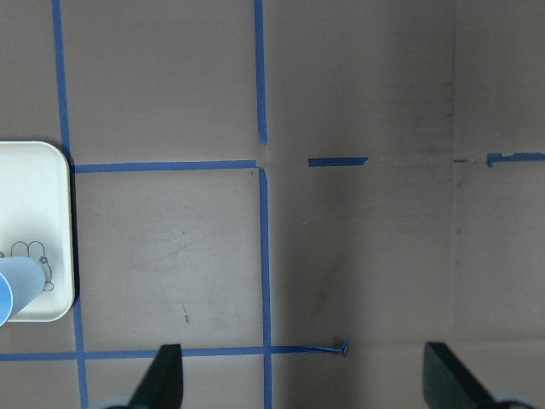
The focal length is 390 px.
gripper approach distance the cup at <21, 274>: 28cm
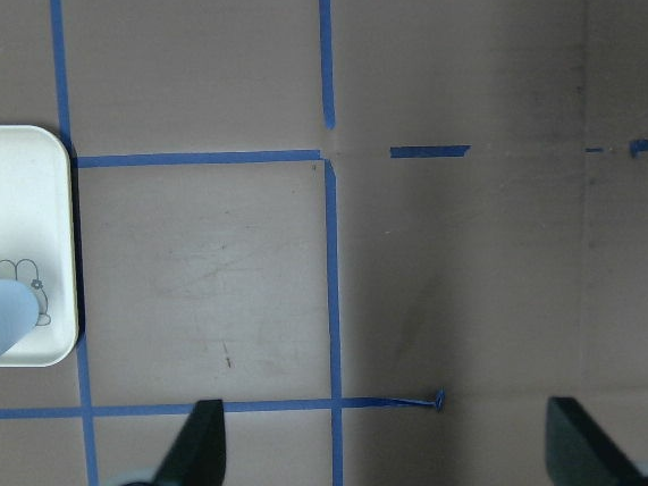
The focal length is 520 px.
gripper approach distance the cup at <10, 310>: 28cm
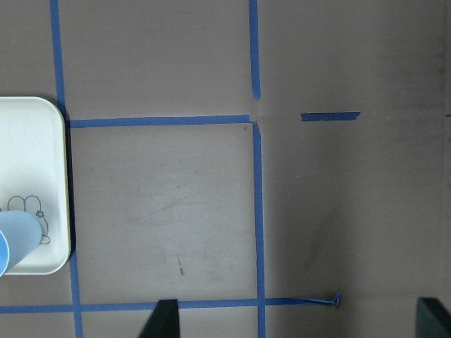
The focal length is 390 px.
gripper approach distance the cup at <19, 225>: 29cm
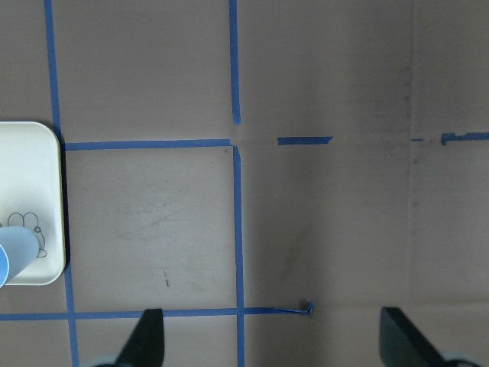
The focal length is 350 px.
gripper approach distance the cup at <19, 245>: 28cm
